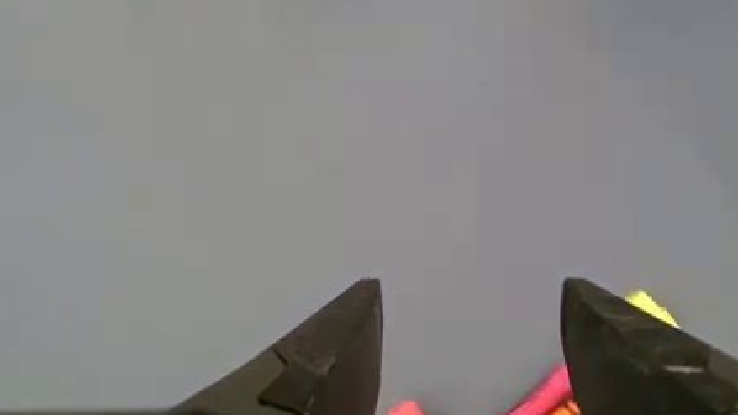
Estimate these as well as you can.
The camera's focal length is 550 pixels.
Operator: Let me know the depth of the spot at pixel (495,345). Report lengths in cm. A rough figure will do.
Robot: 20
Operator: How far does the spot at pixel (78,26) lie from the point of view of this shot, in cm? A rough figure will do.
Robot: 31
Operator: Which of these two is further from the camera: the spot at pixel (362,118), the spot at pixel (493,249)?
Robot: spot at pixel (362,118)
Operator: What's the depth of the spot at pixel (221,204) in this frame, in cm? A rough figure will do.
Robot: 24
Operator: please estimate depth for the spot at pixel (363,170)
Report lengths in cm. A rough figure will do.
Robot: 24
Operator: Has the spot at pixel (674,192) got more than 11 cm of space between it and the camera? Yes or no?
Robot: yes
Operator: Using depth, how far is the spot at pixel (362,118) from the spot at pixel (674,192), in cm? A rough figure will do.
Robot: 14
